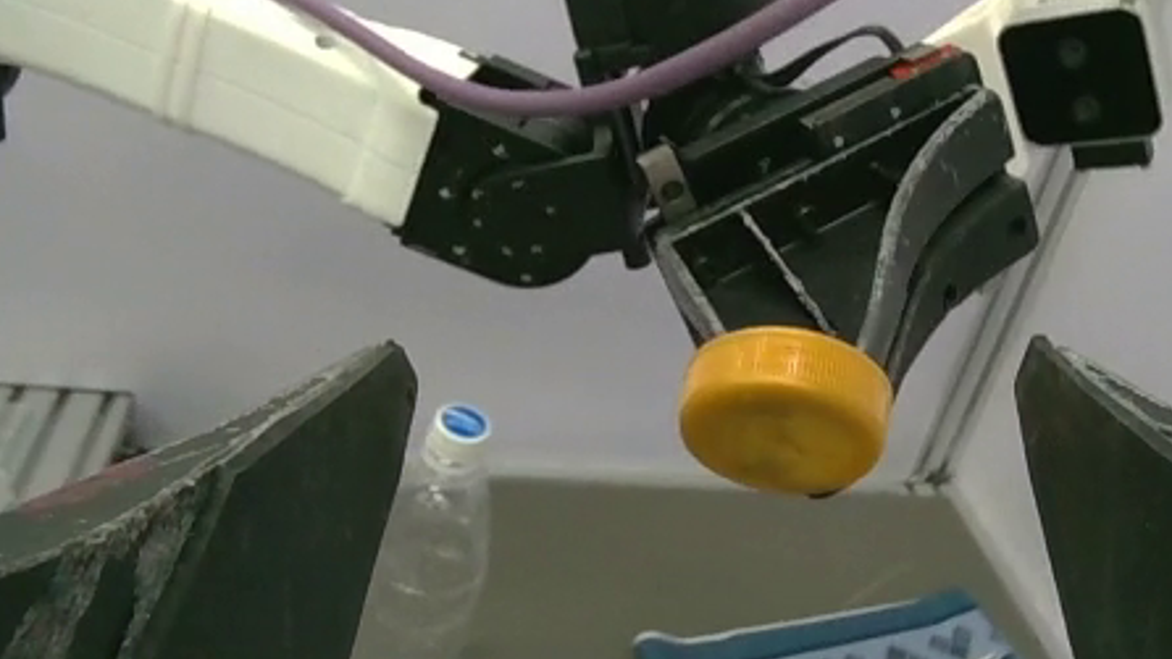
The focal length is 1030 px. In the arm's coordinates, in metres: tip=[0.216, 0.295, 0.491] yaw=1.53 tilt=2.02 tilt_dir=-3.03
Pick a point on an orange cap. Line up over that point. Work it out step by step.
Orange cap: at (784, 403)
Where the gripper would land: below the picture
Error right in the picture ≈ 0.017 m
Error up in the picture ≈ 0.026 m
Picture right, in the arm's axes = (cos(yaw), sin(yaw)) = (cos(1.53), sin(1.53)) = (0.041, 0.999)
Picture up, in the arm's axes = (-sin(yaw), cos(yaw)) = (-0.999, 0.041)
Move = error right × picture right + error up × picture up = 0.017 × (0.041, 0.999) + 0.026 × (-0.999, 0.041) = (-0.025, 0.018) m
Target = tip + move = (0.216, 0.295) + (-0.025, 0.018) = (0.191, 0.313) m
Length of the move = √((-0.025)² + 0.018²) = 0.031 m
Lined up before the move (within 0.02 m)? 0.031 ≥ 0.02, so no
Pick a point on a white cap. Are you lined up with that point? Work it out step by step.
White cap: at (458, 434)
Where the gripper would land: below the picture
Error right in the picture ≈ -0.066 m
Error up in the picture ≈ 0.324 m
Picture right, in the arm's axes = (cos(yaw), sin(yaw)) = (cos(1.53), sin(1.53)) = (0.041, 0.999)
Picture up, in the arm's axes = (-sin(yaw), cos(yaw)) = (-0.999, 0.041)
Move = error right × picture right + error up × picture up = -0.066 × (0.041, 0.999) + 0.324 × (-0.999, 0.041) = (-0.326, -0.053) m
Target = tip + move = (0.216, 0.295) + (-0.326, -0.053) = (-0.110, 0.242) m
Length of the move = √((-0.326)² + (-0.053)²) = 0.330 m
Lined up (within 0.02 m)? 0.330 ≥ 0.02, so no
